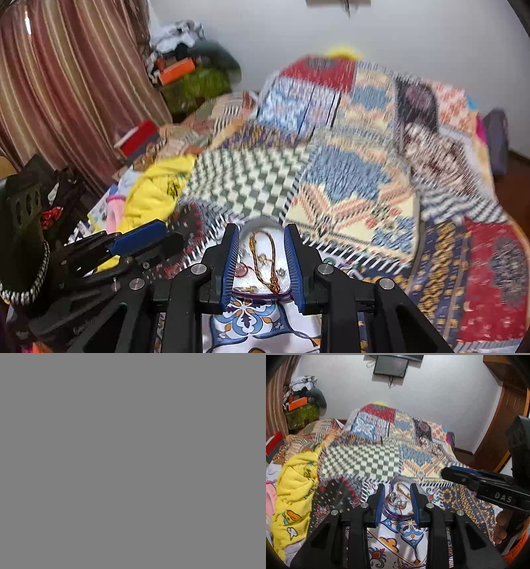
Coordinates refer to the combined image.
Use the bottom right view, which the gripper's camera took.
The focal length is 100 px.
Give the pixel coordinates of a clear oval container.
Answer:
[398,513]

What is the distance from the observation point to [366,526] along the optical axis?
62mm

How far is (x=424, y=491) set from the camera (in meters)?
0.255

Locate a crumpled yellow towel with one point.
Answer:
(296, 486)

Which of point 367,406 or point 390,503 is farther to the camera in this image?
point 367,406

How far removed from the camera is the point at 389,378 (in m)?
0.985

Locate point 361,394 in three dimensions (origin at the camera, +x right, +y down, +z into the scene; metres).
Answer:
(-0.508, -0.918, 1.091)

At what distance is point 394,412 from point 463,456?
5.830 ft

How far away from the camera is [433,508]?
0.239 ft

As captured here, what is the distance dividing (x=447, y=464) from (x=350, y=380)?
149.5cm

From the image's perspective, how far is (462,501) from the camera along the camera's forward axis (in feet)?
0.852

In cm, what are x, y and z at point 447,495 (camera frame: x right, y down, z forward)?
(14.3, 10.0, 25.9)

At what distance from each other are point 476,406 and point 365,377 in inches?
73.00

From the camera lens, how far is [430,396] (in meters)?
1.172

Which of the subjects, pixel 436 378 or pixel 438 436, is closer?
pixel 438 436

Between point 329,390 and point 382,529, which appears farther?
point 329,390

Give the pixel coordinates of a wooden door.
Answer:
(505,421)

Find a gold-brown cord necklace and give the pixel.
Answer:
(403,493)

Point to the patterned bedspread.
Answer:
(398,541)

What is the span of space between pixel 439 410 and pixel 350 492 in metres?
1.581

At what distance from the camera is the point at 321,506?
188 mm

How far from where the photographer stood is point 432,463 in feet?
1.043
